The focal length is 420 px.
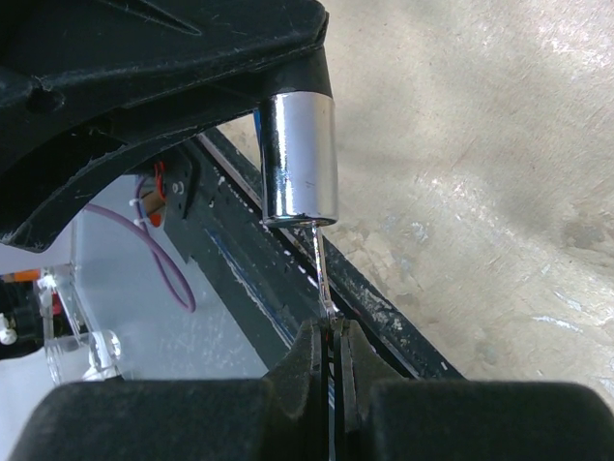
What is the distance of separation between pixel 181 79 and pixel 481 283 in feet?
0.563

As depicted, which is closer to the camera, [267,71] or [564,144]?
[267,71]

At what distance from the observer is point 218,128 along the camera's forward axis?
1.305 feet

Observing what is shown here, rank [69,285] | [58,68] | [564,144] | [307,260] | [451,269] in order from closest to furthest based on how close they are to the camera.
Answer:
[58,68]
[564,144]
[451,269]
[307,260]
[69,285]

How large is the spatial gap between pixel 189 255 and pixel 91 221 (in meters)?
0.371

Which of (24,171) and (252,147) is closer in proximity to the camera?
(24,171)

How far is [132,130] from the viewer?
0.472 ft

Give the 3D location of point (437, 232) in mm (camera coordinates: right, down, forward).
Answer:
(73, 1, 230)

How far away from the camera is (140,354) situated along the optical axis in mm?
655

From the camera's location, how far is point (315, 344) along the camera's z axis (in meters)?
0.104

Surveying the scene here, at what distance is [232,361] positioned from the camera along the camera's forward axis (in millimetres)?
429

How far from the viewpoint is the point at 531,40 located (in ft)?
0.583

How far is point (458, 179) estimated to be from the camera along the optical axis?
0.215 meters

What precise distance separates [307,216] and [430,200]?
12.5 centimetres

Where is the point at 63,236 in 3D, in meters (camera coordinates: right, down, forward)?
(-0.565, 0.015, 1.016)

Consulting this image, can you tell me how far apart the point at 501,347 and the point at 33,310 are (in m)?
1.704

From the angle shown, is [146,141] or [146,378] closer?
[146,141]

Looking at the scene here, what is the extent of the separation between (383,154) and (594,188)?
0.116 meters

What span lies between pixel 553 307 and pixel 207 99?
0.174 meters

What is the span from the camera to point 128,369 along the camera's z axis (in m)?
0.721

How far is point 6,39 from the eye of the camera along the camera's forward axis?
117 mm

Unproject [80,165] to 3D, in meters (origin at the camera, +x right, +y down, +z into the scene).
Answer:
(-0.074, -0.021, 0.143)

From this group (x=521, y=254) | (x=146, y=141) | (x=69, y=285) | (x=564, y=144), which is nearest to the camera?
(x=146, y=141)
